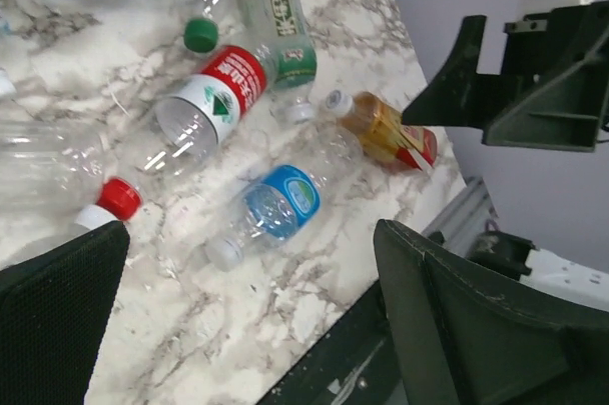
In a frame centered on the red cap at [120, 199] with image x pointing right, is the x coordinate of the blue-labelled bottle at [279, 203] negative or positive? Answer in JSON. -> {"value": "positive"}
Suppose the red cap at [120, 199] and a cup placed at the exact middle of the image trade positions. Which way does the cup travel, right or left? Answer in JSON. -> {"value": "left"}
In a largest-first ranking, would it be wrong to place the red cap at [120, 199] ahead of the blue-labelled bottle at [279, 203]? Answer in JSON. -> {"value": "yes"}
